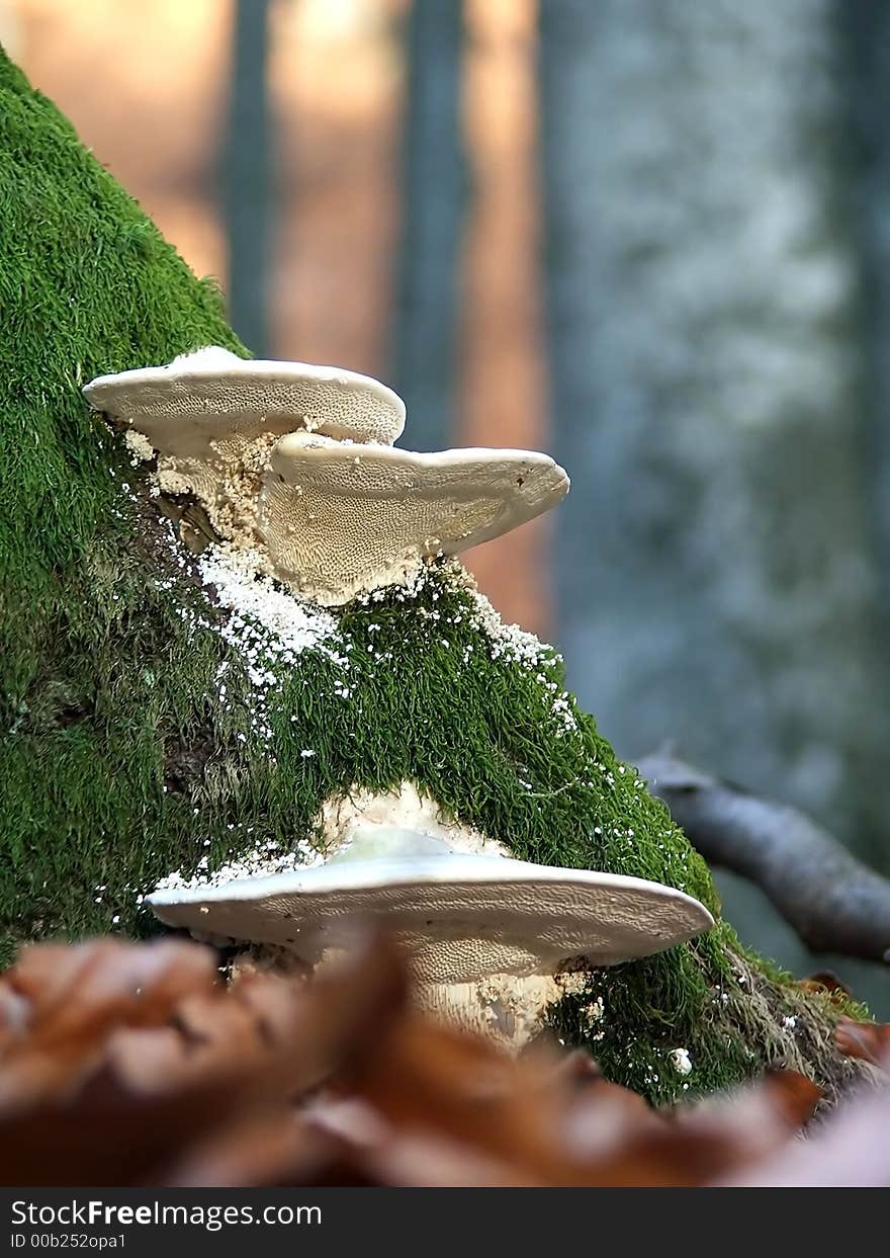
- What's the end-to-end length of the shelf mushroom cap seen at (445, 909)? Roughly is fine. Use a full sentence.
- Taking its longest dimension, the shelf mushroom cap seen at (445, 909) measures about 14 centimeters.
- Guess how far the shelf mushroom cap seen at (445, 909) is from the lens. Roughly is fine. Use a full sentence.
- Looking through the camera, the shelf mushroom cap seen at (445, 909) is about 41 centimeters away.
